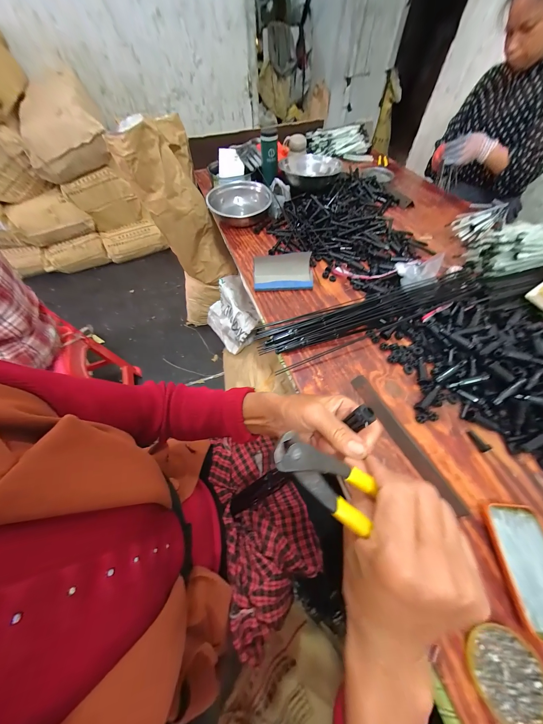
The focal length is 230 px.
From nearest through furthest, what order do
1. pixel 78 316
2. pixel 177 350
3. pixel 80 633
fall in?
1. pixel 80 633
2. pixel 177 350
3. pixel 78 316

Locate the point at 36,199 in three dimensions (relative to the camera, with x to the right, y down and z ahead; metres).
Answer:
(-1.774, -1.225, 1.748)

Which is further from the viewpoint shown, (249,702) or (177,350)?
(177,350)

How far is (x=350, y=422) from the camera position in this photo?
0.232m

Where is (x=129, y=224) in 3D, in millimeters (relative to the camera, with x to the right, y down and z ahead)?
(-1238, -1200, 2016)

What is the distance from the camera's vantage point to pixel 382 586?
143 mm

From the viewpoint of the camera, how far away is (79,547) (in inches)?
6.57

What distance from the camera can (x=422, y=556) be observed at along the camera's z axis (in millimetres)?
142

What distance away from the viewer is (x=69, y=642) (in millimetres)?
140

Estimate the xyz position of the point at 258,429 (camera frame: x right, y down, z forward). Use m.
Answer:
(-0.017, 0.090, 0.306)

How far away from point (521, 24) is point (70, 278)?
9.485 ft

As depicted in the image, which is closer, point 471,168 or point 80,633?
point 80,633

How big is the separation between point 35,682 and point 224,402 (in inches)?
9.24

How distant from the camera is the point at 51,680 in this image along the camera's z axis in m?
0.127

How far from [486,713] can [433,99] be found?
2588 millimetres

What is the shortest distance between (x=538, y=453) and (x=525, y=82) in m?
1.303

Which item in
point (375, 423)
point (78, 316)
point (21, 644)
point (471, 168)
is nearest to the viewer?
point (21, 644)

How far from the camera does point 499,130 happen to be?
0.893m

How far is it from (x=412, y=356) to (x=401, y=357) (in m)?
0.023

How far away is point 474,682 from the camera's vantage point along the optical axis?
27.8 centimetres

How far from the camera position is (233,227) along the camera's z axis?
0.834m

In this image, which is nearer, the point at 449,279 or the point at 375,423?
the point at 375,423

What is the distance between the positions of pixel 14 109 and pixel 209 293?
6.531 ft
